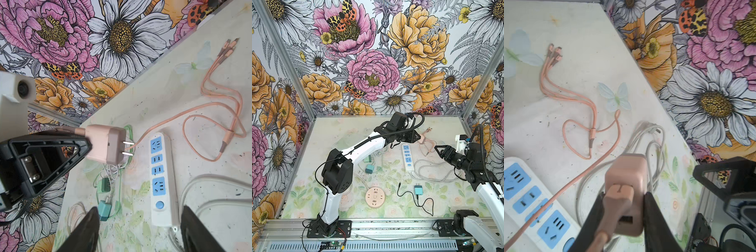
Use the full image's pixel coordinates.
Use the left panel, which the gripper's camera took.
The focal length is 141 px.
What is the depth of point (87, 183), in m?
0.60
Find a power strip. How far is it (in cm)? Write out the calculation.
Position in the image: (161, 174)
Edges: (150, 182), (175, 180)
Apparent span = sqrt((175 - 150)^2 + (182 - 180)^2) = 25 px
Physical span ≈ 5.3 cm
Distance from the camera = focal length * physical span / apparent span = 141 * 5.3 / 25 = 29.9 cm
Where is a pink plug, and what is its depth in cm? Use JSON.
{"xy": [103, 144], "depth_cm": 17.0}
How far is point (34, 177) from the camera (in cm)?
15.8
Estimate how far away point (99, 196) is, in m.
0.51
